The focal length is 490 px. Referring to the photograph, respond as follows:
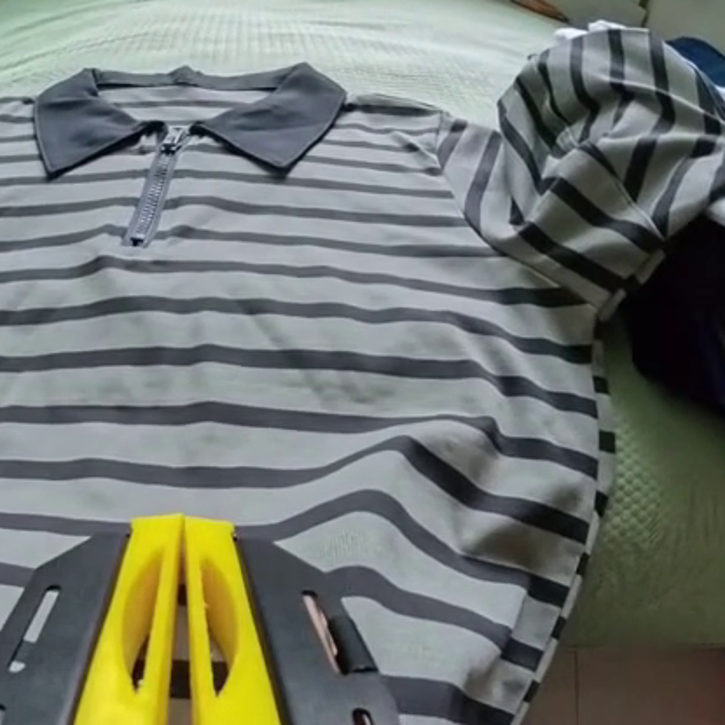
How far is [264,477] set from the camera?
21.9cm

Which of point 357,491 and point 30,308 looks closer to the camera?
point 357,491

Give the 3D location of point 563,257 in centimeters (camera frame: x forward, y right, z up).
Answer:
(31.7, 12.8, 7.1)

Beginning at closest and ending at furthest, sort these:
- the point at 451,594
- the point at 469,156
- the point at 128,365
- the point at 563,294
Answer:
the point at 451,594 → the point at 128,365 → the point at 563,294 → the point at 469,156

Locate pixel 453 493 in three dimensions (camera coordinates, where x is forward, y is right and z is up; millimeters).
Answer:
(237, 46, -60)

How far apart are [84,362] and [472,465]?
21.2 centimetres

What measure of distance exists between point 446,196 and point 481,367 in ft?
0.56

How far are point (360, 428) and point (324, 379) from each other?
3.3 cm

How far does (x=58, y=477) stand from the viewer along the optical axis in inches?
7.89

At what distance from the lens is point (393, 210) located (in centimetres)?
37.3

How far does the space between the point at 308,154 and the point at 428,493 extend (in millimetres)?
299

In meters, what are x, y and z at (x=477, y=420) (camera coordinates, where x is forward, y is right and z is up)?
(0.260, 0.060, -0.027)

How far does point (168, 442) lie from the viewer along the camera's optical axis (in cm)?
22.3

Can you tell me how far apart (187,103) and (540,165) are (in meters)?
0.31

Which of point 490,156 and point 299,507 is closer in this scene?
point 299,507

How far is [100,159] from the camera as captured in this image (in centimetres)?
36.2

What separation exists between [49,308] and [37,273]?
39 mm

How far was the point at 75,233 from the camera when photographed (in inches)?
12.10

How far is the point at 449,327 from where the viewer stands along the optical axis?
0.30 m

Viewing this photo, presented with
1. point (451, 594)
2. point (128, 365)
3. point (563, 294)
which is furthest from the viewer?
point (563, 294)

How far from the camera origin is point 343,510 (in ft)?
0.66

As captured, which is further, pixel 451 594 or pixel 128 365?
pixel 128 365

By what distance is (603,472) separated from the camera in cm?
27.7
